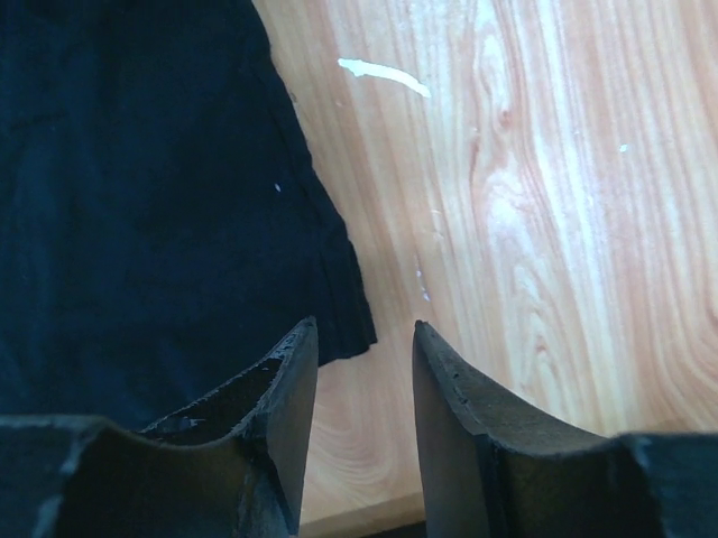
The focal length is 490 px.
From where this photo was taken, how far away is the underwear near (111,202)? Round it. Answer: Around 19 cm.
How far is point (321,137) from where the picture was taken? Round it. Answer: Depth: 18 cm.
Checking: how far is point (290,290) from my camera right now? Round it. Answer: Somewhere near 19 cm.
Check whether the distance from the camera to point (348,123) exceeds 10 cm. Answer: Yes.
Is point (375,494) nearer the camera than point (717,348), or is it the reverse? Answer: Point (717,348) is in front.
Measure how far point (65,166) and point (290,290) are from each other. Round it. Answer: I'd say 10 cm.
